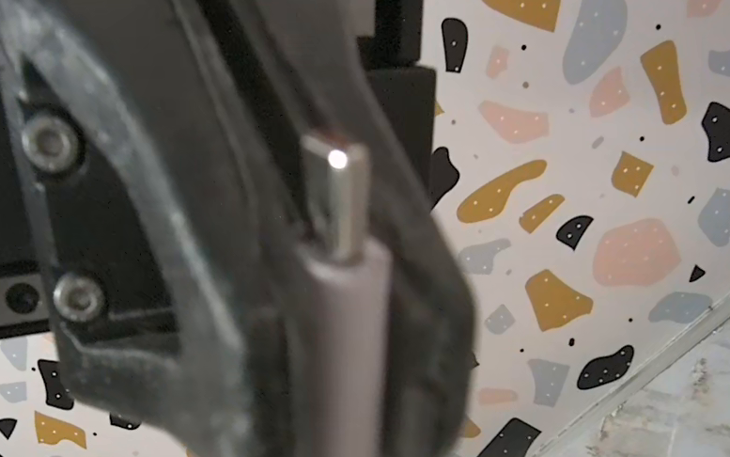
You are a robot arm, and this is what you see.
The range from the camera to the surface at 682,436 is 37.6 cm.
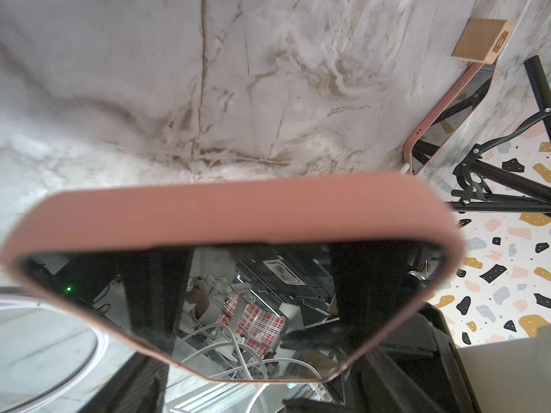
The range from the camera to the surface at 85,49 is 8.6 cm.
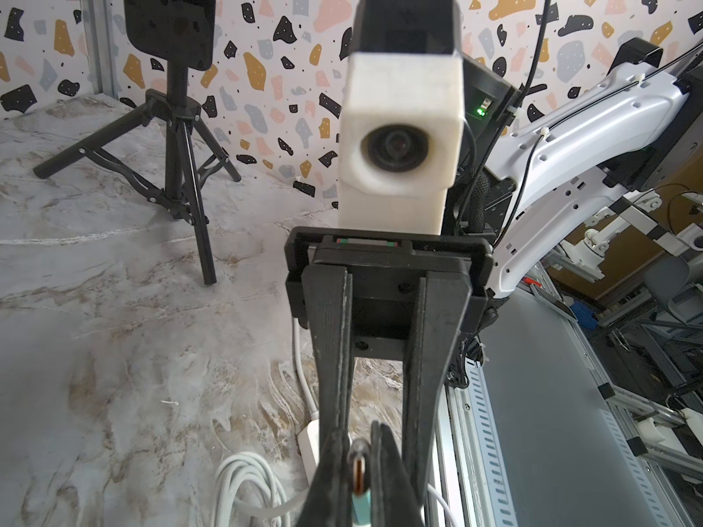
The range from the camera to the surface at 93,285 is 35.8 cm.
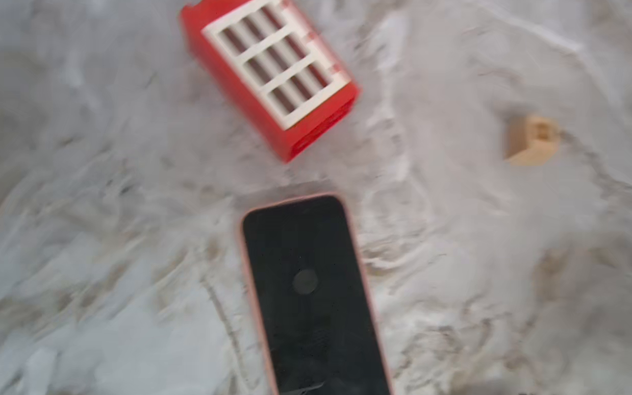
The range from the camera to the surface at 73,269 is 21.1 cm.
